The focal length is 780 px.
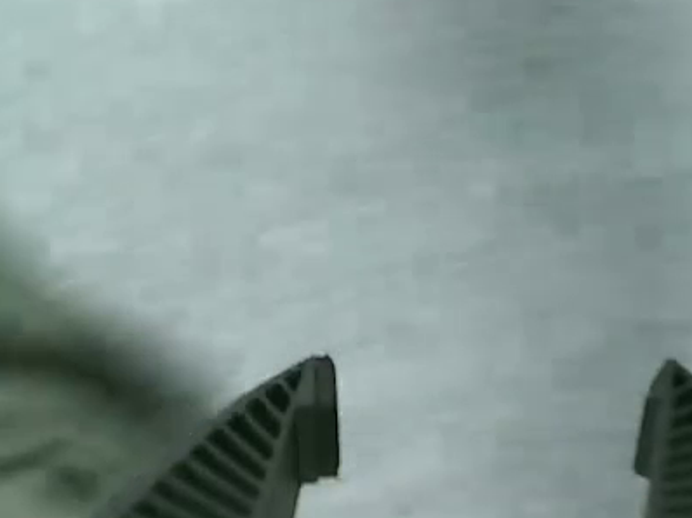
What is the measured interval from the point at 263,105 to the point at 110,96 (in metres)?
0.049

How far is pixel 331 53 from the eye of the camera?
0.239 m

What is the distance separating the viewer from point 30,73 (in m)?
0.253

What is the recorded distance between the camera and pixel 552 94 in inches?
9.07

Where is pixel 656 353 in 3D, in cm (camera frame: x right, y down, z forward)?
(9.1, 2.8, 22.8)

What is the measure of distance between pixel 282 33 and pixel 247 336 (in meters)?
0.094

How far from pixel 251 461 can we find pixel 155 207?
0.504ft

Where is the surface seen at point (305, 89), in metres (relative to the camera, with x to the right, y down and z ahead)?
(-0.012, -0.052, 0.241)

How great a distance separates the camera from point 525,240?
0.762ft

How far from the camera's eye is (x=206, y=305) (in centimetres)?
24.7

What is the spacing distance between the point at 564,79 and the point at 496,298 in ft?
0.223

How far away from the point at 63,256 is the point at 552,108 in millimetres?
158

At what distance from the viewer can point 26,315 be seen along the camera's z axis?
0.255 m

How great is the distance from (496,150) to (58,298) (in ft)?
0.474

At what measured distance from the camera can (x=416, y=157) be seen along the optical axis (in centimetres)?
23.6

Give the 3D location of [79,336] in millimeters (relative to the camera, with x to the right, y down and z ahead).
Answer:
(-84, 24, 252)

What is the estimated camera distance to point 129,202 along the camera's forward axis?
9.81 inches

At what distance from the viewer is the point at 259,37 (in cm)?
24.2
